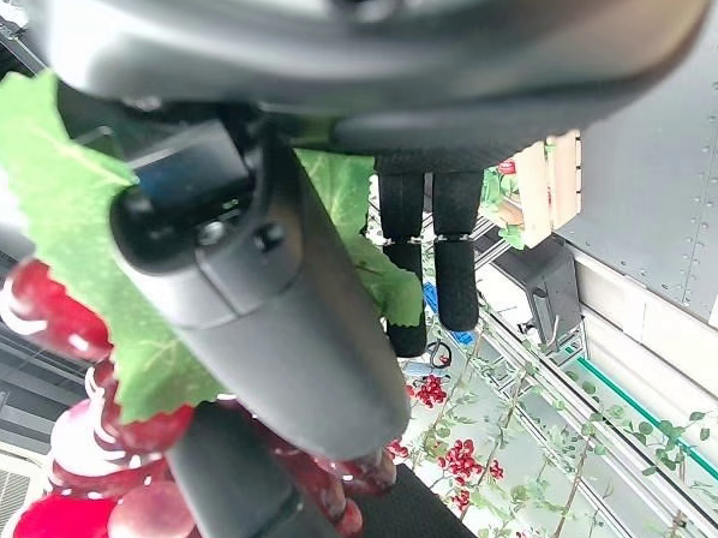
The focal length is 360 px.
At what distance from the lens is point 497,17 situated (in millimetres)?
42

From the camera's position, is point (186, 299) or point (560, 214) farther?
point (560, 214)

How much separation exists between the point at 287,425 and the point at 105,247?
49 millimetres

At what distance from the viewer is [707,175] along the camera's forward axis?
50.6cm

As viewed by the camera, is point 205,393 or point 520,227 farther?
point 520,227

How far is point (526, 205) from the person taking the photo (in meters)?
0.726

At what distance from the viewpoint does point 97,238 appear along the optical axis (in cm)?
6.9

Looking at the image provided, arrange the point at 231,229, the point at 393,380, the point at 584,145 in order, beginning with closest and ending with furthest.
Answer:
1. the point at 231,229
2. the point at 393,380
3. the point at 584,145

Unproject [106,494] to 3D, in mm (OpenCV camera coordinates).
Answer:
(-62, 55, 85)

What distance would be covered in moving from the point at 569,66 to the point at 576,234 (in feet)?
3.073

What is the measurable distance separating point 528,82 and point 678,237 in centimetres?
75.9

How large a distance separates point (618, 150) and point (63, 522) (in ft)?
2.515

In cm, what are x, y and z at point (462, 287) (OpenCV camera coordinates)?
(3.9, 0.7, 13.8)

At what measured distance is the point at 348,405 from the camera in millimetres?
63

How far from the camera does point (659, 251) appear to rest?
671mm

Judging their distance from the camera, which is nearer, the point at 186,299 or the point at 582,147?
the point at 186,299

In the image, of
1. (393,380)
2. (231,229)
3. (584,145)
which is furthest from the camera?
(584,145)

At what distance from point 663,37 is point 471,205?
90 mm

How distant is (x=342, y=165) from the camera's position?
3.43 inches

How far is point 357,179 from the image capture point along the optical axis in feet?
0.306

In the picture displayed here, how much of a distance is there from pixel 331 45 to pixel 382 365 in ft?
0.170

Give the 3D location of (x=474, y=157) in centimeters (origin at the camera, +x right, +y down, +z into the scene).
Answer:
(2.8, -2.6, 8.8)

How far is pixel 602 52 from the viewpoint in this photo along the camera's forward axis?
0.156 ft
